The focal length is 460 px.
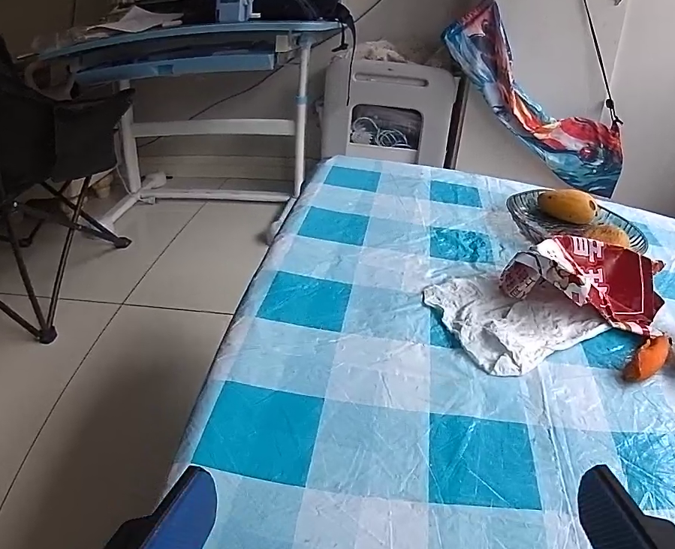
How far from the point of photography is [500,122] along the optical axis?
3.949 ft

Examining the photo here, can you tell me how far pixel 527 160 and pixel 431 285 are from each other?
107.4cm

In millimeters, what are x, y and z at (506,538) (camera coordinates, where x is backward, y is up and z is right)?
(-166, -112, 71)

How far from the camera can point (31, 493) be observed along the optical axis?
0.585m

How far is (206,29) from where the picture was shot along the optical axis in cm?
89.2

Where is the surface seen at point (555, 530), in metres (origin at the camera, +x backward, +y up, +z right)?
(-0.167, -0.113, 0.096)

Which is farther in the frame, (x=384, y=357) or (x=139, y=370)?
(x=139, y=370)

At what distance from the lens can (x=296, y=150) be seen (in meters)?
1.326

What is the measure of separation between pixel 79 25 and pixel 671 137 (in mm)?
2033

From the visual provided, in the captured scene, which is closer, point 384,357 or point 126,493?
point 384,357

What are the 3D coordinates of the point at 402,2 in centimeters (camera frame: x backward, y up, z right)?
(-124.6, 84.7, 17.0)

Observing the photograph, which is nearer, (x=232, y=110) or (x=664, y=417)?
(x=664, y=417)

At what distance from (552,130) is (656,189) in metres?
0.442

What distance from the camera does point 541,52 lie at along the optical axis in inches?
41.99

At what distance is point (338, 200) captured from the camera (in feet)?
1.470

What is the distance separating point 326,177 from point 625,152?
3.711 feet

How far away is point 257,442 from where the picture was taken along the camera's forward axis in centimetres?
20.9

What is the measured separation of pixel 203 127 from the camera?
1.353 m

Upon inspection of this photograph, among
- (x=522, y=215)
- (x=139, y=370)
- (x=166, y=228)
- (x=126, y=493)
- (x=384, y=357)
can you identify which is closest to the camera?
(x=384, y=357)

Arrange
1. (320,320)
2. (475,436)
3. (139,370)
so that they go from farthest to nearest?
(139,370) → (320,320) → (475,436)

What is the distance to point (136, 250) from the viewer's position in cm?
121.5

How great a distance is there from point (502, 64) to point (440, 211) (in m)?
0.856

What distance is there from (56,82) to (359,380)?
1.471 meters
